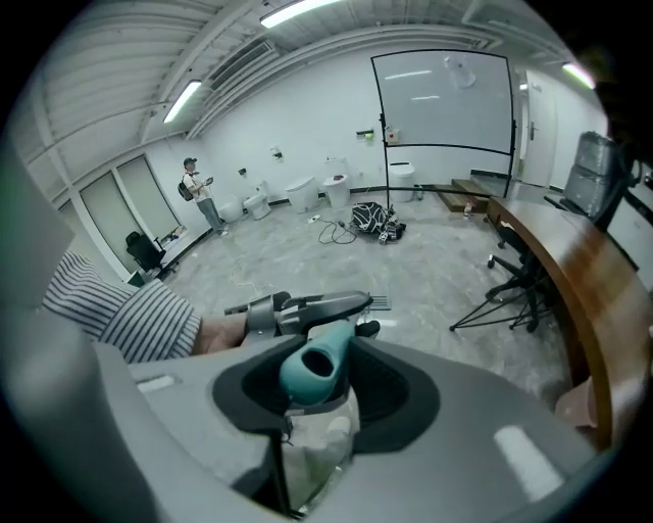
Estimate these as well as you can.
the surface at 445,148 distance from viewpoint	178 cm
the surface at 349,147 distance from viewpoint	232 cm
the surface at 289,164 distance from viewpoint	284 cm
the surface at 424,234 distance from viewpoint	140 cm
the surface at 279,234 distance from viewpoint	217 cm
